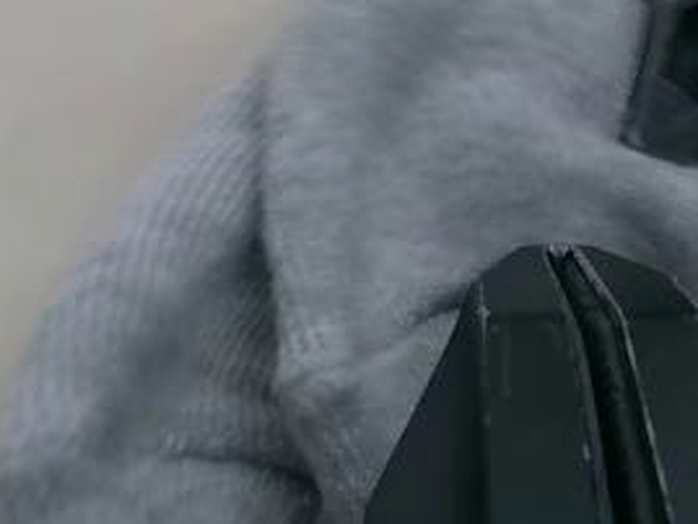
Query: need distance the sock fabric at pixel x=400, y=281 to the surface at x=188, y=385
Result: 2.1 centimetres
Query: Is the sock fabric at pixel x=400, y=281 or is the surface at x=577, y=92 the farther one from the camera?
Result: the surface at x=577, y=92
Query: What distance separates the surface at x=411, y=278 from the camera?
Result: 9.6 centimetres
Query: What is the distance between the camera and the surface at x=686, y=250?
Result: 10.3 centimetres
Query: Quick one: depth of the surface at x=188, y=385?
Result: 9.2 centimetres
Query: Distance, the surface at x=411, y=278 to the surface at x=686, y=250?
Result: 3.0 centimetres
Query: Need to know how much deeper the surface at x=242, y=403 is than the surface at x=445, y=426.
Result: 2.2 centimetres
